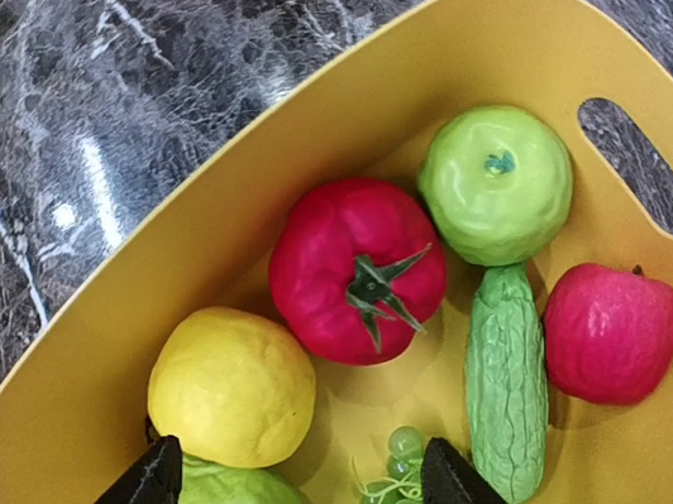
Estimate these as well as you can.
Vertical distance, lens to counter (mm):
235
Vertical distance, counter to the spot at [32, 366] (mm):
115
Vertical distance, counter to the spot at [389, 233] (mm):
72
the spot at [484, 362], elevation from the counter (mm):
38
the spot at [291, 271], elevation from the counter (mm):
68
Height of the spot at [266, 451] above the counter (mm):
66
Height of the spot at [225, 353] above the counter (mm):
70
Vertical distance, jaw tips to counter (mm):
136
